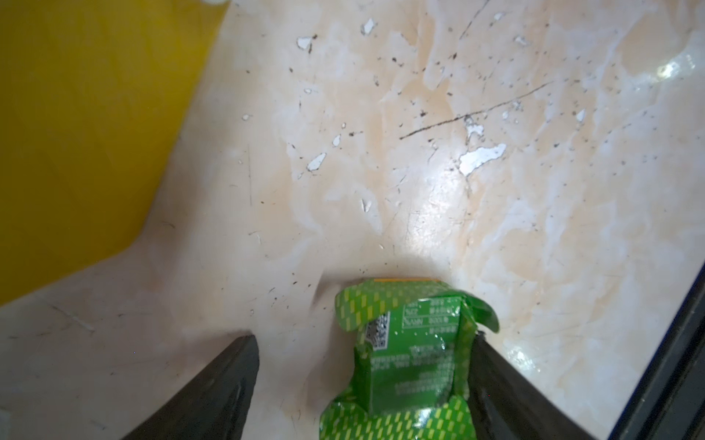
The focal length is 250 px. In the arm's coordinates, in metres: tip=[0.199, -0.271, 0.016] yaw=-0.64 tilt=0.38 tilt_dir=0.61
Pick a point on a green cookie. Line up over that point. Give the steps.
Green cookie: pixel (411, 362)
Where the gripper would land: (355, 350)
Offset right in the image ~ 0.019 m
Offset up in the image ~ -0.001 m
Image right, in the arm's axes = (cos(yaw), sin(yaw)) = (cos(-0.64), sin(-0.64)) = (0.802, -0.597)
Image up, in the arm's axes = (-sin(yaw), cos(yaw)) = (0.597, 0.802)
Move = offset right * image right + offset up * image up = 0.019 * (0.802, -0.597) + (-0.001) * (0.597, 0.802) = (0.015, -0.012) m
Target = tip + move = (0.199, -0.271) + (0.015, -0.012) = (0.214, -0.283) m
Length of the move = sqrt(0.015**2 + (-0.012)**2) = 0.019 m
Lined up before moving (within 0.02 m)? 0.019 < 0.02, so yes
